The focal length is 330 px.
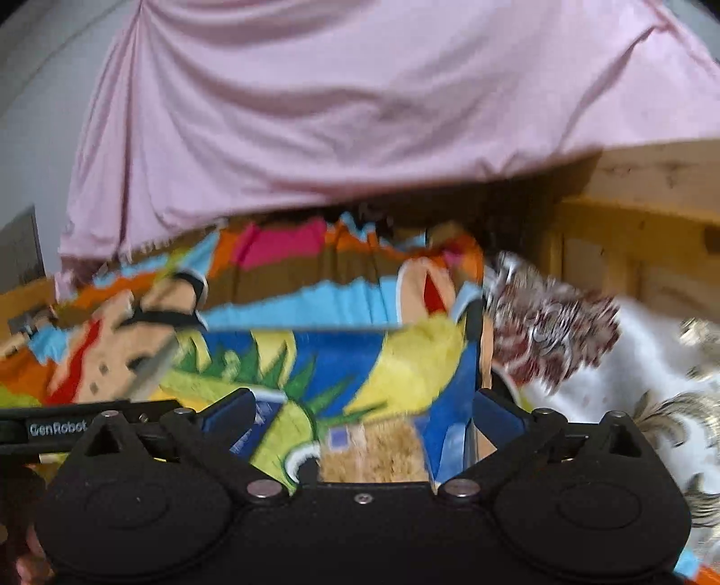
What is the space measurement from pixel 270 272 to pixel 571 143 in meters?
0.427

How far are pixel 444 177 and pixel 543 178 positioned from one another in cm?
17.4

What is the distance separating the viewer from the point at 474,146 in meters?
0.396

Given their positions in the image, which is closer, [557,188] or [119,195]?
[557,188]

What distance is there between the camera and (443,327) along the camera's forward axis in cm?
29.9

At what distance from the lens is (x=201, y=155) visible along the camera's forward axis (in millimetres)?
567

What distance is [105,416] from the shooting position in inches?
2.83

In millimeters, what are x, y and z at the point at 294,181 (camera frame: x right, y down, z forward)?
(-106, -198, 481)

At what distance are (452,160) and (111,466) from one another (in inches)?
18.23

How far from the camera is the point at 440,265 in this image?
0.459 metres

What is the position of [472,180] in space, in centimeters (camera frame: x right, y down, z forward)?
(14.8, -17.7, 41.6)

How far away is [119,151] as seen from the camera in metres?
0.657

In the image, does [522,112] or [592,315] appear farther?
[522,112]

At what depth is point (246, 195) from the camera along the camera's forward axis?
1.694 ft

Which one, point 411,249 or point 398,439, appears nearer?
point 398,439

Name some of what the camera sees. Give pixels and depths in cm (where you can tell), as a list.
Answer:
- white floral cover [630,374]: 16.4 cm
- cereal bar [374,455]: 21.3 cm
- sachet [263,416]

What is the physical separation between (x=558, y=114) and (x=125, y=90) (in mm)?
1077

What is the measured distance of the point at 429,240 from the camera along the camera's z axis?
18.62 inches
